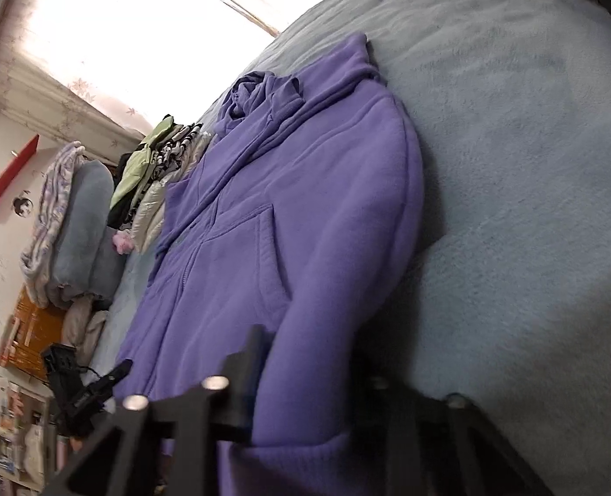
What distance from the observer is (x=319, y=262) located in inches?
4.06

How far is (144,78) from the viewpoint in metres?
1.098

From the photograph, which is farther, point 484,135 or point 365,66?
point 365,66

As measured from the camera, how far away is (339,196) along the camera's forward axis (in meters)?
0.159

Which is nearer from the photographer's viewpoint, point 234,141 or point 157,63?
point 234,141

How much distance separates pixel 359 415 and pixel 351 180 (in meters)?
0.126

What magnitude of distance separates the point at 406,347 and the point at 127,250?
3.638 feet

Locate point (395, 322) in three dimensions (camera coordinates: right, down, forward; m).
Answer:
(0.039, 0.032, 0.108)

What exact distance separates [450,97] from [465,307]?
5.63 inches

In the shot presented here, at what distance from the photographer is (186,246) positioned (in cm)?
36.1

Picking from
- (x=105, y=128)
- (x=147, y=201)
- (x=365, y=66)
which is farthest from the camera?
(x=105, y=128)

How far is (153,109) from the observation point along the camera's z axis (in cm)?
126.6

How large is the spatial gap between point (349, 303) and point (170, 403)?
2.70 inches

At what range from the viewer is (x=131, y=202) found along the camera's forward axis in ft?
1.932

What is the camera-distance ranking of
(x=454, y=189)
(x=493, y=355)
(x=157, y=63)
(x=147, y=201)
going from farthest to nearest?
1. (x=157, y=63)
2. (x=147, y=201)
3. (x=454, y=189)
4. (x=493, y=355)

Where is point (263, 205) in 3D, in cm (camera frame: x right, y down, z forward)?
(-3.8, -3.9, 24.0)

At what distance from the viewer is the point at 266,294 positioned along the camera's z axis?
151 mm

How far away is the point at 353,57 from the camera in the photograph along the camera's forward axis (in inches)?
10.32

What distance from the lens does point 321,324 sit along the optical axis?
0.087 metres

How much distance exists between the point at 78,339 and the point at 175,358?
1.028 meters

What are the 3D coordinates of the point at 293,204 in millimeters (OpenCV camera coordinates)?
(-9, -32, 197)

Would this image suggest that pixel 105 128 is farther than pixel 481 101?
Yes
